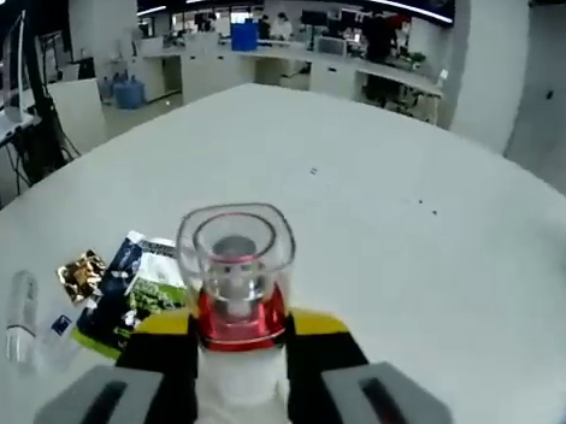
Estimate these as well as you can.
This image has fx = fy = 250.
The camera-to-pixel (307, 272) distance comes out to 27 centimeters.
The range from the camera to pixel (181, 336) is 8 centimeters.
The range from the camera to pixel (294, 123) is 61 centimeters.
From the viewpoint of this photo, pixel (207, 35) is 231 centimeters away.
